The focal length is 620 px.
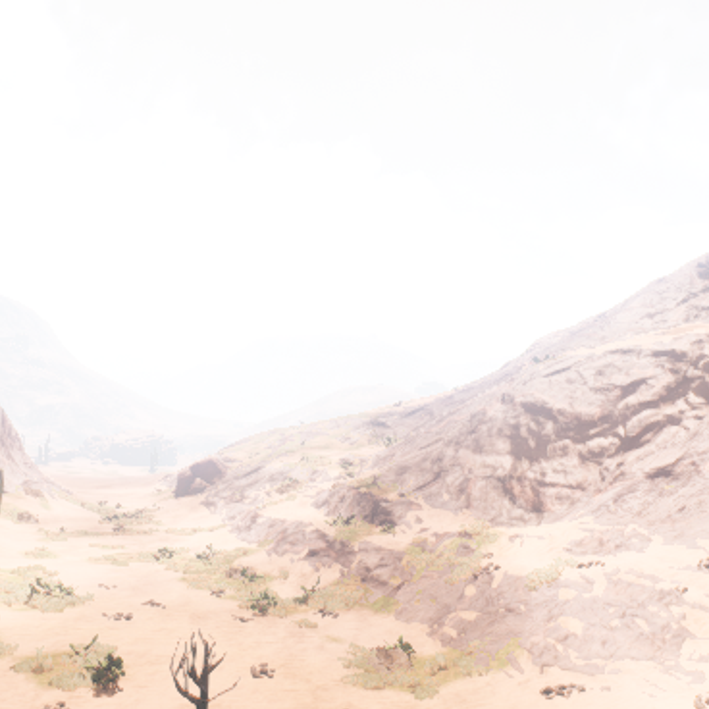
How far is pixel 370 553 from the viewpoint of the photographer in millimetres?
24198

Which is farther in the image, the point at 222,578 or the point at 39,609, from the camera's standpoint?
the point at 222,578

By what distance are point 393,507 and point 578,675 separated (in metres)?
14.0

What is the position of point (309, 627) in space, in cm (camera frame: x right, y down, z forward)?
(-154, 768, 1925)

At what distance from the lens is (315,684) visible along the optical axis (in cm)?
1503

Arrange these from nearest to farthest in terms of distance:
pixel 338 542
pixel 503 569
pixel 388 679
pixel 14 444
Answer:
pixel 388 679
pixel 503 569
pixel 338 542
pixel 14 444

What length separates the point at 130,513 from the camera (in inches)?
1538

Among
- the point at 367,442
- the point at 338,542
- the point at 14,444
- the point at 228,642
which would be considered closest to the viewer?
the point at 228,642

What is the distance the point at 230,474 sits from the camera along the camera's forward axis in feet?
152

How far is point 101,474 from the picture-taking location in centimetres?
6915

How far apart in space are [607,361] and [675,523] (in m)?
10.7

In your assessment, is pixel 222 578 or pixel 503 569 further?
pixel 222 578

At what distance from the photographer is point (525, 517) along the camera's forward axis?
27.1m

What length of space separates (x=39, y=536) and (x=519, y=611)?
22.2 meters

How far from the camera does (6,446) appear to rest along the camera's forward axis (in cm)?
3807

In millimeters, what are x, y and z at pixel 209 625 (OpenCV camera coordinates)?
(-4312, 7512, 18433)

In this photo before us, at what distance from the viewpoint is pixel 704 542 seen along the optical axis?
1858 centimetres

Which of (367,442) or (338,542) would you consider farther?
(367,442)

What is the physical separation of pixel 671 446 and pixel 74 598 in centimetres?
2066

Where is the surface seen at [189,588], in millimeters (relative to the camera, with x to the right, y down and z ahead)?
(-5933, 7967, 22304)

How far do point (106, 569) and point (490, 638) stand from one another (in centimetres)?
1435

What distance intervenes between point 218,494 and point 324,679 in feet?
93.2

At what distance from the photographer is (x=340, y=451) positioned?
1845 inches
